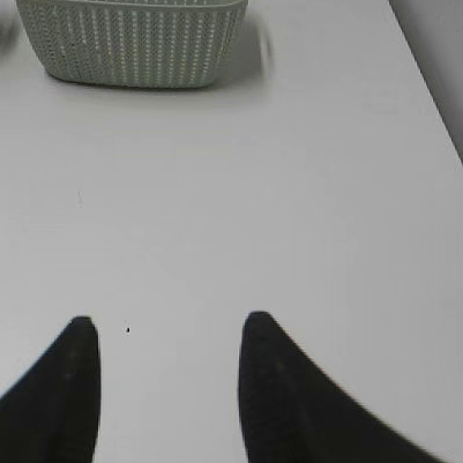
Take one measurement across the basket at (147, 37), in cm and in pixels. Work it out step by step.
Real size ≈ 17.3 cm
Edge pixels: (29, 36), (234, 36)
Size in the image = 234 - 29 = 205 px
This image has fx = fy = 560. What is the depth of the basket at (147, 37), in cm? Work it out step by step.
Depth = focal length × real size / size in the image = 560 × 17.3 / 205 = 47.3 cm
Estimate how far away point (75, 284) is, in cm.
38.8
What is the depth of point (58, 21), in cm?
46.0
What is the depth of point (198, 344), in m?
0.363
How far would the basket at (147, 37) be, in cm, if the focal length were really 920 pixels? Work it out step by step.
Depth = focal length × real size / size in the image = 920 × 17.3 / 205 = 77.6 cm
